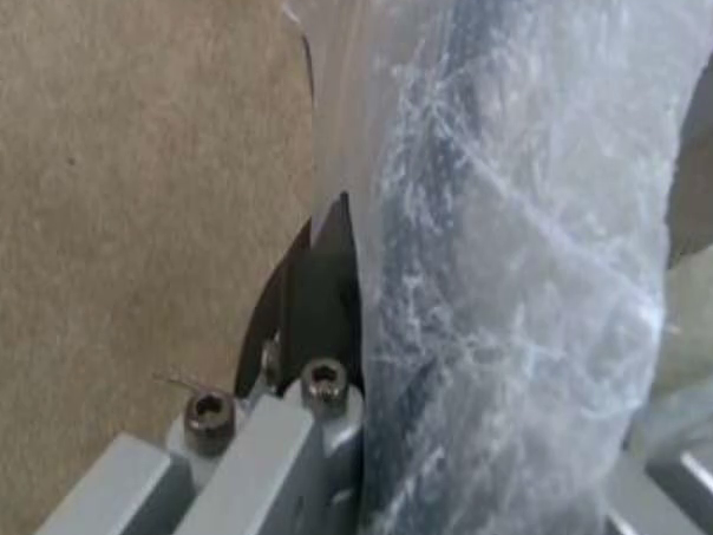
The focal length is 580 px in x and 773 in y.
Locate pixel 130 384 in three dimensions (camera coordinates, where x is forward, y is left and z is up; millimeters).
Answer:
(395, 159, -62)

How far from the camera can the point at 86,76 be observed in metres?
0.475

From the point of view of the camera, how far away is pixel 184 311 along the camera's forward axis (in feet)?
1.410

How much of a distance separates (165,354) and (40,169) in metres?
0.150

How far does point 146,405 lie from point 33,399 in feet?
0.240

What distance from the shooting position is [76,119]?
0.456 m

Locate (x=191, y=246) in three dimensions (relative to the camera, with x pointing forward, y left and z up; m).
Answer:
(0.452, 0.132, 0.013)

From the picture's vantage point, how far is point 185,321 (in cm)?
42.7

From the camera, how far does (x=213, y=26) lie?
55.0 centimetres

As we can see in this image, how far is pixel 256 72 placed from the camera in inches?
21.55

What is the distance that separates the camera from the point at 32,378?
1.218ft

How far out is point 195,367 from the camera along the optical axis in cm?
41.7

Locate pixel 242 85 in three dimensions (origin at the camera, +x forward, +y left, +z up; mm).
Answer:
(534, 108, 129)

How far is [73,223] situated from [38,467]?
13.9 cm

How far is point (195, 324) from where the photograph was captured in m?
0.429
